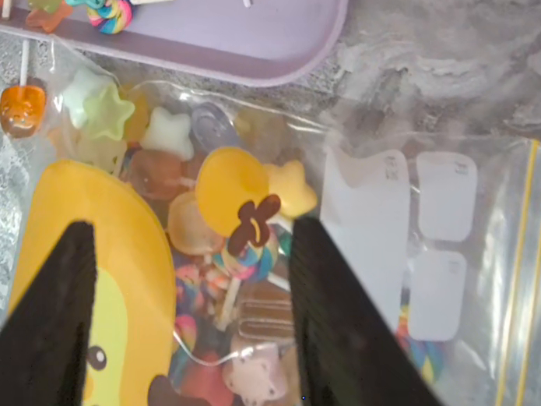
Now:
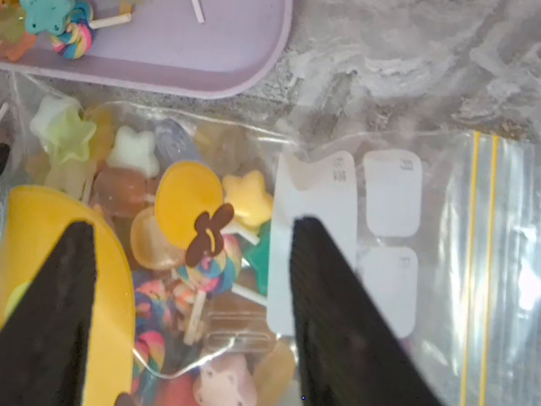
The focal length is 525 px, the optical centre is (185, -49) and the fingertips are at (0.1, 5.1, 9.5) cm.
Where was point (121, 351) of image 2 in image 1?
[161, 332]
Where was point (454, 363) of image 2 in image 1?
[492, 367]
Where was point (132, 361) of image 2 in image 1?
[172, 342]
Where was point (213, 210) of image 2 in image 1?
[259, 199]
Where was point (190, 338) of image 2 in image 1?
[222, 324]
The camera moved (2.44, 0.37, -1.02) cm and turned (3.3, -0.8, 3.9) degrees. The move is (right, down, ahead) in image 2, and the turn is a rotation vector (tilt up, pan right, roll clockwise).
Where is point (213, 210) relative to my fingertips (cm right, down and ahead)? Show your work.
Same point in image 1: (259, 199)
Lens distortion: small
With the camera's turn undone = (259, 199) rotated by (-3.3, 0.8, -3.9) degrees = (287, 232)
Parallax in x = 287 - 213 = 74 px
Pixels from centre = 287 - 185 = 102 px
Depth = (focal length · move right - pixels from centre · move ahead) / parallax = (525 · 2.44 - 102 · (-1.02)) / 74 = (1281 - (-104.04)) / 74 = 1385.04 / 74 = 18.7 cm
Right of the camera ≈ 1.0 cm
Down from the camera ≈ 8.5 cm
From the fingertips = (right, down, depth) - fingertips = (1.0, 8.5, 18.7) - (0.1, 5.1, 9.5) = (0.9, 3.4, 9.2) cm
Between the fingers? no
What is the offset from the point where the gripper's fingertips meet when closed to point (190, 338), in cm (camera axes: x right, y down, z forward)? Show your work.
Same point in image 1: (222, 324)
Lens distortion: small
With the camera's turn undone = (222, 324) rotated by (-3.3, 0.8, -3.9) degrees = (259, 368)
Parallax in x = 259 - 190 = 69 px
Pixels from centre = 259 - 185 = 74 px
Depth = (focal length · move right - pixels from centre · move ahead) / parallax = (525 · 2.44 - 74 · (-1.02)) / 69 = (1281 - (-75.48)) / 69 = 1356.48 / 69 = 19.7 cm
Right of the camera ≈ 0.2 cm
Down from the camera ≈ 13.6 cm
From the fingertips = (right, down, depth) - fingertips = (0.2, 13.6, 19.7) - (0.1, 5.1, 9.5) = (0.1, 8.5, 10.2) cm
Between the fingers? no
